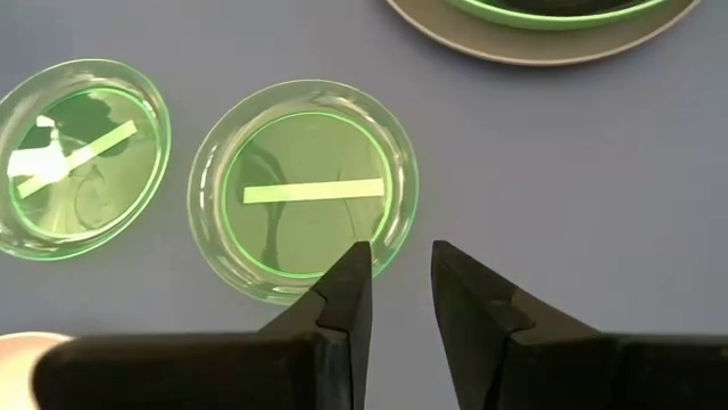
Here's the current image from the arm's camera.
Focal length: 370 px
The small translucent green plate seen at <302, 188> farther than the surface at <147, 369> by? About 8.7 inches
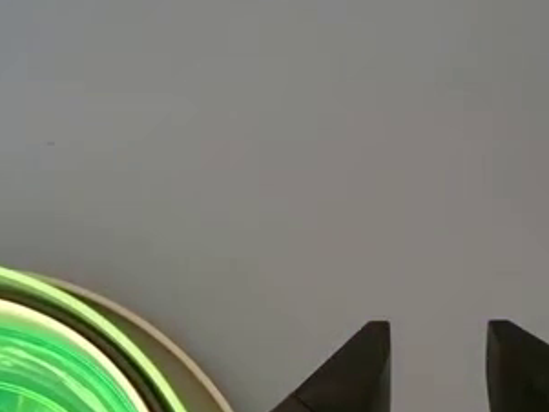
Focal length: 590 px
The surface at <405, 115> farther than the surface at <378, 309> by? About 1.6 inches
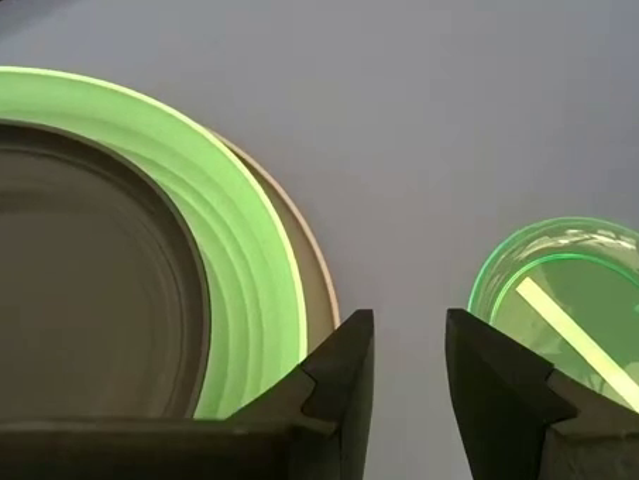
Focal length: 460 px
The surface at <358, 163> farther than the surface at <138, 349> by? About 2.4 inches
